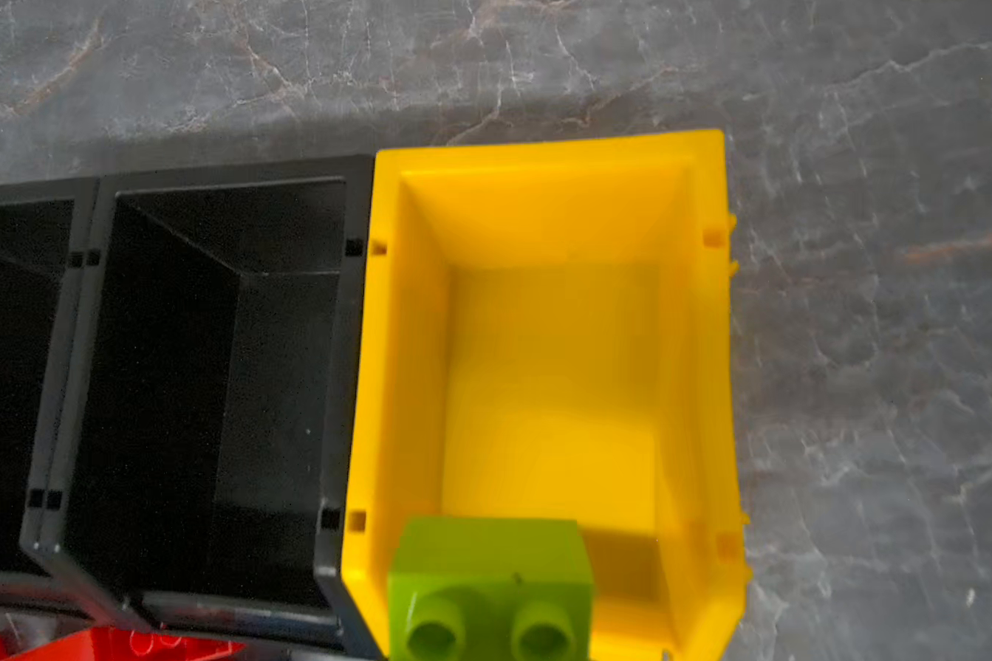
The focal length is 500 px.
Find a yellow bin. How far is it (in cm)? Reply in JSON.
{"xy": [404, 357], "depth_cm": 17.9}
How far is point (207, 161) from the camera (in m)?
0.292
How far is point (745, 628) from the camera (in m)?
0.207
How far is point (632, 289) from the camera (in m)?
0.230
